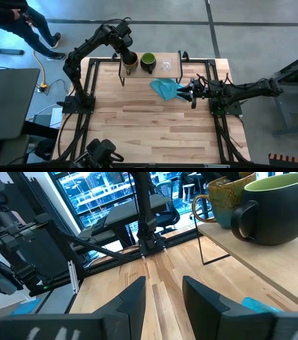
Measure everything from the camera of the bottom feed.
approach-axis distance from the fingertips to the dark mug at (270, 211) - 15.2 centimeters
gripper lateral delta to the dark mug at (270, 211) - right 17.8 centimeters
